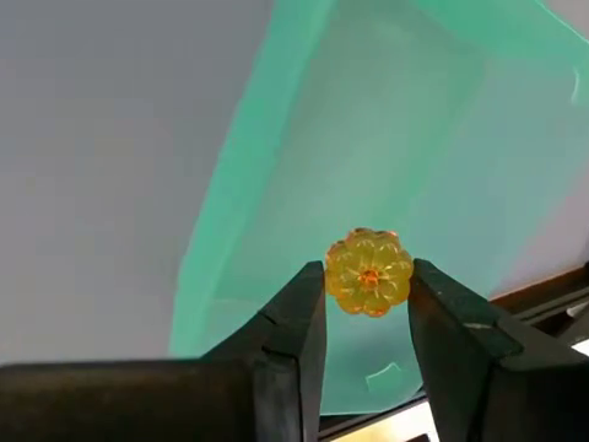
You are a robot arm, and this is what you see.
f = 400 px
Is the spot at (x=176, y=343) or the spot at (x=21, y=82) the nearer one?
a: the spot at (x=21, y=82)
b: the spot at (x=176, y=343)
a
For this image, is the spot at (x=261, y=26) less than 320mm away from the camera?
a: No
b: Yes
b
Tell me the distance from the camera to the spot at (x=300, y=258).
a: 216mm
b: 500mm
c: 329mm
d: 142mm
a
